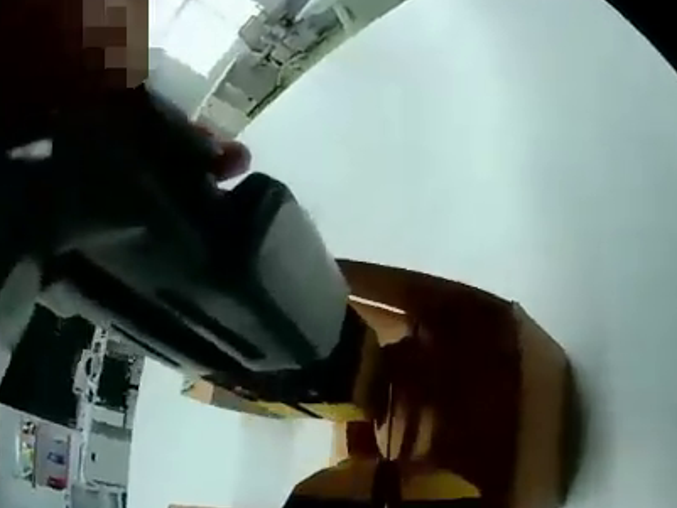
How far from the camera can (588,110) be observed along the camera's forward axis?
21.9cm

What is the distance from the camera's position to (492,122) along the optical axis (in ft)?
0.965

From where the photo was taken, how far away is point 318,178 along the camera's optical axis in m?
0.491

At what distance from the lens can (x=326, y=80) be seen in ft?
2.242

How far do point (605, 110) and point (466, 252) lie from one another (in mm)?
169

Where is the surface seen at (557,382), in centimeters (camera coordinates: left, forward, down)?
(-10.9, 14.5, 6.2)

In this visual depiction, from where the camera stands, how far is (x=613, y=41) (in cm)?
21.8

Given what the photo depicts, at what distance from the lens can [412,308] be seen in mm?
124

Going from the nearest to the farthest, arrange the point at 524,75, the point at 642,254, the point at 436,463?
1. the point at 436,463
2. the point at 642,254
3. the point at 524,75

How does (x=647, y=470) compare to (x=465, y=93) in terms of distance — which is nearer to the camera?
(x=647, y=470)

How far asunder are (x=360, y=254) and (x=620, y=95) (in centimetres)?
28.4

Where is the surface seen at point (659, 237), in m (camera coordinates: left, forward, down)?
(-0.189, 0.149, -0.018)

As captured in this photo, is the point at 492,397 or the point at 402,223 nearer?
the point at 492,397

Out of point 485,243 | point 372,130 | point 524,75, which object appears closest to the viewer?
point 485,243

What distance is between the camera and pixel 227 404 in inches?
11.61

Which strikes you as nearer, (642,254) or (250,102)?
(642,254)

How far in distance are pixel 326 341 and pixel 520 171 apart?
9.61 inches

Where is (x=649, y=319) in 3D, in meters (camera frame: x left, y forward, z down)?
(-0.170, 0.138, 0.031)

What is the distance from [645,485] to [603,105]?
0.271 metres

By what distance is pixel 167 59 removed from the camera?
4264 mm

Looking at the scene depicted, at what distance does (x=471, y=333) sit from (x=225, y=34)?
5.288 meters

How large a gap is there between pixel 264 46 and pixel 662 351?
190.63 inches

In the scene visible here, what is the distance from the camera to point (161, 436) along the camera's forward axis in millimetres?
595
